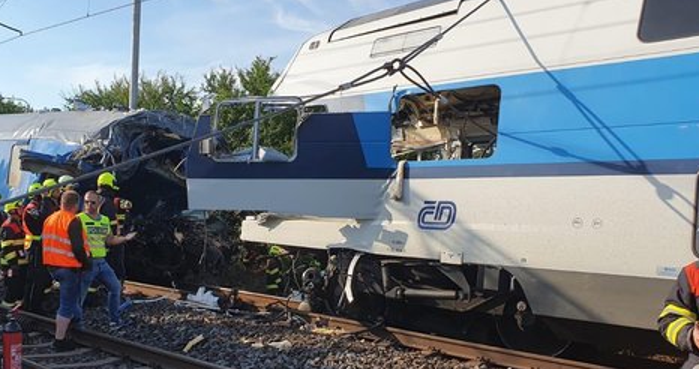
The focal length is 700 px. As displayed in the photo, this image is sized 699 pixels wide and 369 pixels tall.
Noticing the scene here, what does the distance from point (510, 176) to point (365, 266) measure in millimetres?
1994

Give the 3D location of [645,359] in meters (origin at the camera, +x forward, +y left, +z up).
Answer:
(7.46, -3.10, -1.83)

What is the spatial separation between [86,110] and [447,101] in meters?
9.10

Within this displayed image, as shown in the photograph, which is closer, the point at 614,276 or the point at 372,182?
the point at 614,276

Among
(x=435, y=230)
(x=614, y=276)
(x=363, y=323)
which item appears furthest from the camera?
(x=363, y=323)

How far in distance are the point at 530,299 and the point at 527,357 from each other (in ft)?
2.30

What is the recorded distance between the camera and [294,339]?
7.53 metres

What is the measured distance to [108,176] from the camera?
992 cm

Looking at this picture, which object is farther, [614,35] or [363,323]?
[363,323]

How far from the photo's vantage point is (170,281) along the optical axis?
1229 cm

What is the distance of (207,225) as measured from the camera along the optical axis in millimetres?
12360

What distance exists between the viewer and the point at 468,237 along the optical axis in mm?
6324

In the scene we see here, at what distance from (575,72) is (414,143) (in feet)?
7.68

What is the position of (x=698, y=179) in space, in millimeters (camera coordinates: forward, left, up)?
(5118, -2485, 37)

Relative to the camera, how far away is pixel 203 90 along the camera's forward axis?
70.6ft

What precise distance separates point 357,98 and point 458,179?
1.72 metres

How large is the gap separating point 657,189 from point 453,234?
1788 mm

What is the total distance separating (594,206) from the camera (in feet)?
18.4

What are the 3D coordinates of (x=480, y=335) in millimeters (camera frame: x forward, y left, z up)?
(7555, -1401, -1612)

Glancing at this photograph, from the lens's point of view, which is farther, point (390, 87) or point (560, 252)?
point (390, 87)

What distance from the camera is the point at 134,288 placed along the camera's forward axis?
35.0ft

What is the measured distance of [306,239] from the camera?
7.65 m

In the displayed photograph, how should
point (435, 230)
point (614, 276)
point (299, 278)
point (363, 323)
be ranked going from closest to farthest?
point (614, 276) → point (435, 230) → point (363, 323) → point (299, 278)
